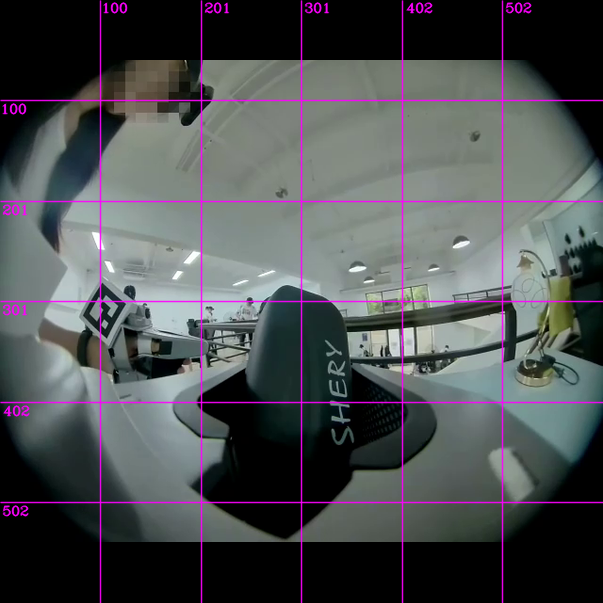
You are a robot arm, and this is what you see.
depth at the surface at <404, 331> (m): 5.6
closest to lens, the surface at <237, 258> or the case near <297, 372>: case near <297, 372>
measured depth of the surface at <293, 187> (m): 2.5
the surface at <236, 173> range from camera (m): 2.0
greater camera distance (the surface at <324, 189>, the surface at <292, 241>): surface at <292, 241>
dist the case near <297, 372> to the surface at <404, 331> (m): 7.5
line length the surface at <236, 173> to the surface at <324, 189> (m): 1.8
